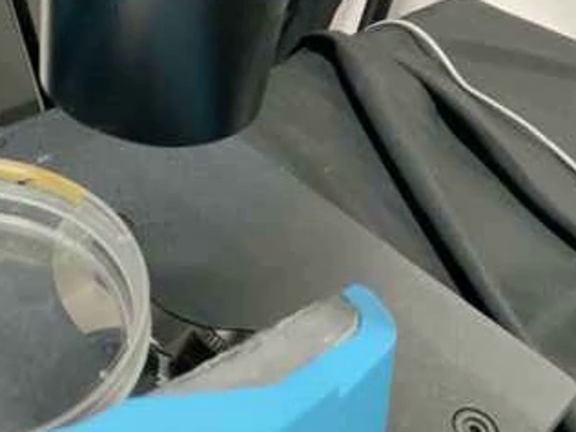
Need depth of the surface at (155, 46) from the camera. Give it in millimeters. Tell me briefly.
The surface at (155, 46) appears at a camera distance of 138 millimeters.
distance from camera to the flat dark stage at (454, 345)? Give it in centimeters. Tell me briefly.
The flat dark stage at (454, 345) is at a depth of 23.9 centimeters.
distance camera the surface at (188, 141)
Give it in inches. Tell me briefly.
The camera is separated from the surface at (188, 141) by 5.9 inches.
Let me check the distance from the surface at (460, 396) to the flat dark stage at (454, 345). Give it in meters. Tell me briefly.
The distance from the surface at (460, 396) to the flat dark stage at (454, 345) is 0.018 meters.
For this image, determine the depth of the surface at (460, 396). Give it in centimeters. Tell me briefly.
Looking through the camera, the surface at (460, 396) is about 22.6 centimeters away.
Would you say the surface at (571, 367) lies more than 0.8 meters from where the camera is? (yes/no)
No
